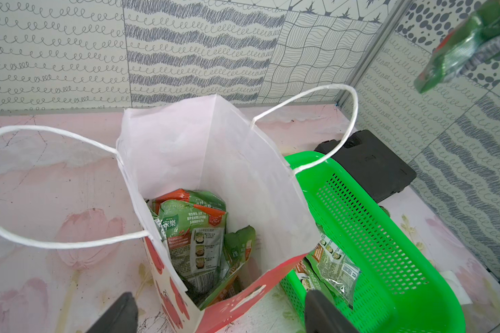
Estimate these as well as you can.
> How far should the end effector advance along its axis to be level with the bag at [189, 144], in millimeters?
Roughly 248 millimeters.
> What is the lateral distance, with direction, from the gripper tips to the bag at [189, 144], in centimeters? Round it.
About 4 centimeters to the left.
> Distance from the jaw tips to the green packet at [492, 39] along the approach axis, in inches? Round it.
It's 4 inches.
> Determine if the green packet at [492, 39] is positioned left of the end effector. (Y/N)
N
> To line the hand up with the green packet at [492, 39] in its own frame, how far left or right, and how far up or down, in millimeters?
The gripper should go 180 millimeters to the right and 94 millimeters up.
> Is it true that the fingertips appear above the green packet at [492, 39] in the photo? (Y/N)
N.
